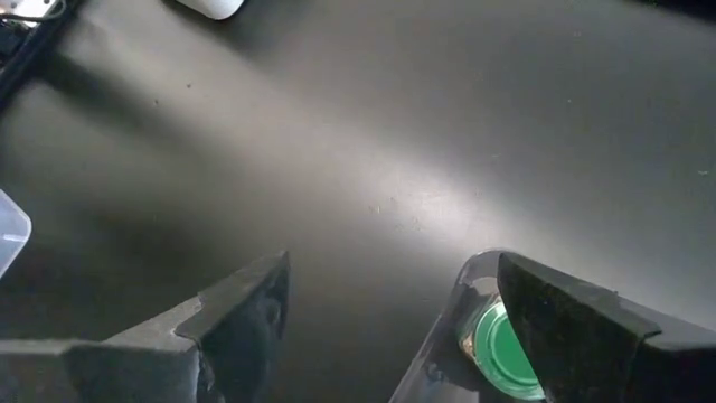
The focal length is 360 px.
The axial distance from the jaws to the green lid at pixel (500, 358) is 4cm.
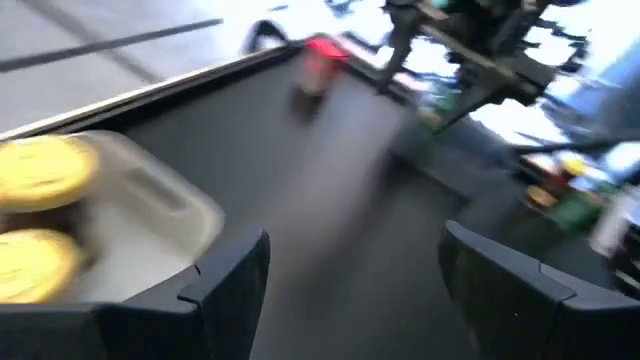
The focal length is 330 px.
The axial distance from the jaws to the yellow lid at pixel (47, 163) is 9cm.
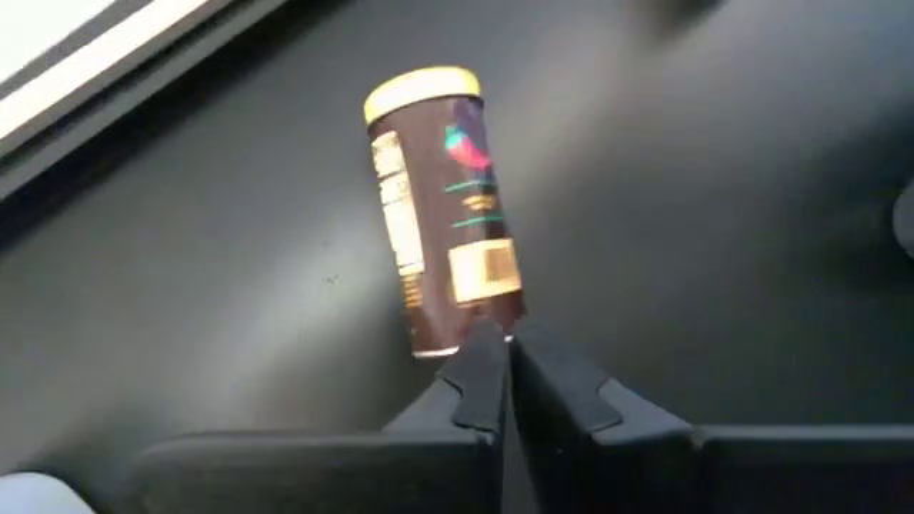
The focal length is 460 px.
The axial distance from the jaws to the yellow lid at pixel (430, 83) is 7cm.
